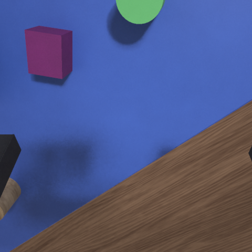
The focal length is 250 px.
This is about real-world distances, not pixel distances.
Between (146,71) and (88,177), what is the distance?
13.8 cm

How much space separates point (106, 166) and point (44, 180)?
83 millimetres

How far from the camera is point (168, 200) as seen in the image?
1.208 m

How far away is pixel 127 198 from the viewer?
1248mm

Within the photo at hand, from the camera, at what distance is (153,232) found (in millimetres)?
1336

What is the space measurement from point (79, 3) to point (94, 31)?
23 mm

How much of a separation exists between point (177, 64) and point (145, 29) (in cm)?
3.8

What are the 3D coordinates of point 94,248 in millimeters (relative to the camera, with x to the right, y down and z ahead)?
(-187, 731, 1495)

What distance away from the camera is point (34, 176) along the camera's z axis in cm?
29.5

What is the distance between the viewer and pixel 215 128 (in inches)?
38.57

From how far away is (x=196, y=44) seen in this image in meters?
0.193

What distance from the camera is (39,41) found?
7.50 inches

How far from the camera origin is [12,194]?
29.5cm

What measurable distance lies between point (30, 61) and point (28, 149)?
0.113 metres

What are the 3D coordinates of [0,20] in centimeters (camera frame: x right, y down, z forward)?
(-10.6, -8.9, 21.2)

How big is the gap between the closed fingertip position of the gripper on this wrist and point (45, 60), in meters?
0.127

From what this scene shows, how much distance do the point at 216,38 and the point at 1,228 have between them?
0.366 metres

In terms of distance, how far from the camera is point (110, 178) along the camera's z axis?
0.275 meters

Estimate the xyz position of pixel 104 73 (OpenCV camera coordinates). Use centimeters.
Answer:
(-1.9, -4.6, 21.8)
